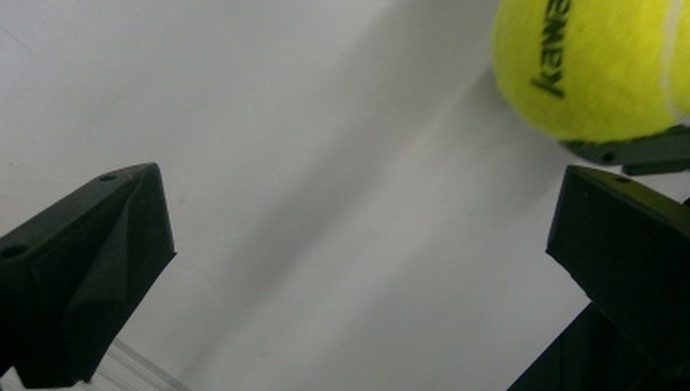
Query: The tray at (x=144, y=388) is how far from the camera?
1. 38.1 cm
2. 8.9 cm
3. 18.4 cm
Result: 3. 18.4 cm
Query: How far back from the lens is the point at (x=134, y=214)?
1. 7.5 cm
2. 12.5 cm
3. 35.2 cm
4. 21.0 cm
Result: 1. 7.5 cm
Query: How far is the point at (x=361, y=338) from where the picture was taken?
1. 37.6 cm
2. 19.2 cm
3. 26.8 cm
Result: 2. 19.2 cm
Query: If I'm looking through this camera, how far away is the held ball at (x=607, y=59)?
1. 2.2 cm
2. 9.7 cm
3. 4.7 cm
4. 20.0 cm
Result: 2. 9.7 cm
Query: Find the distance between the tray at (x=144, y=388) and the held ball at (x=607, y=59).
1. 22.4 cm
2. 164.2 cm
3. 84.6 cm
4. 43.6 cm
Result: 1. 22.4 cm
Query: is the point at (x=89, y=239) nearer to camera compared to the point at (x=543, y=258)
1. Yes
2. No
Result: 1. Yes
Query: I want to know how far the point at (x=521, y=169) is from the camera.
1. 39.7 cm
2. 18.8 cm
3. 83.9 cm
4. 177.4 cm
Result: 2. 18.8 cm
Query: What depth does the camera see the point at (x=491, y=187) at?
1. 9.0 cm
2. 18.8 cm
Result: 2. 18.8 cm
